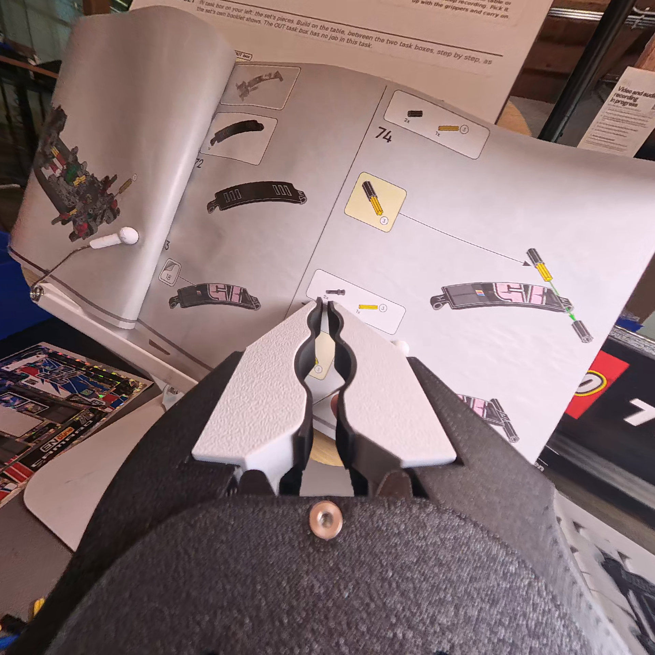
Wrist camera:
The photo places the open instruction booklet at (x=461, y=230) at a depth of 145mm.
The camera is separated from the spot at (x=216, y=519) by 49mm.
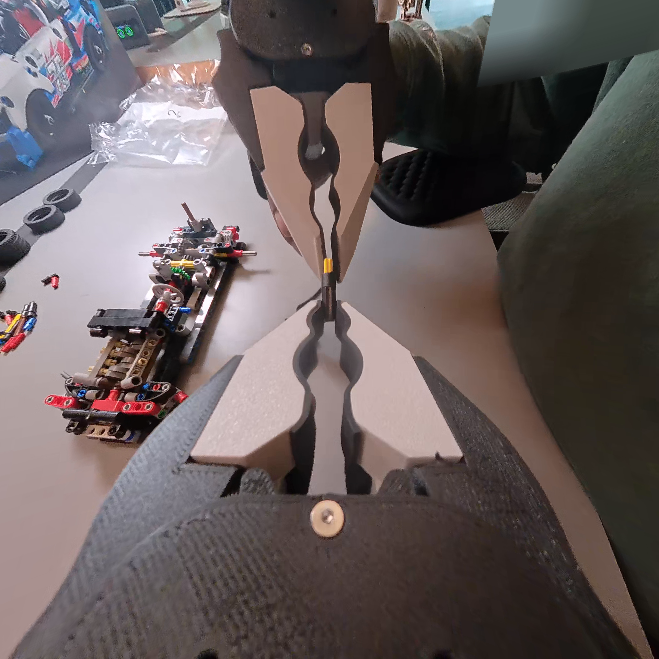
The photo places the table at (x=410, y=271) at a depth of 278mm.
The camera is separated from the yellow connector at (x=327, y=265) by 141mm.
